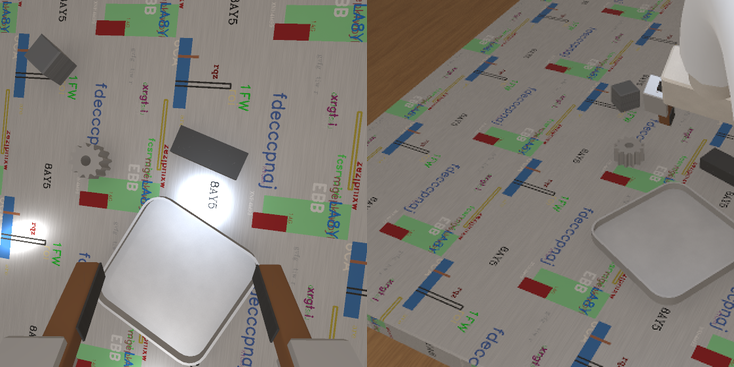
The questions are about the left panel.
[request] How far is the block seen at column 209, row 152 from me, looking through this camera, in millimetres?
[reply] 219 mm
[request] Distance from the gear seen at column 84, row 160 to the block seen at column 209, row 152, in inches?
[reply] 5.3 in
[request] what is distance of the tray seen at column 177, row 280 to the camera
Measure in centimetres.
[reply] 23.7 cm
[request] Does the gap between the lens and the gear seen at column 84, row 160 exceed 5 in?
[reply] Yes
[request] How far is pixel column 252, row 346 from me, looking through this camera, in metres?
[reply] 0.231 m
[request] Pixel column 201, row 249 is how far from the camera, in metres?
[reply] 0.234 m
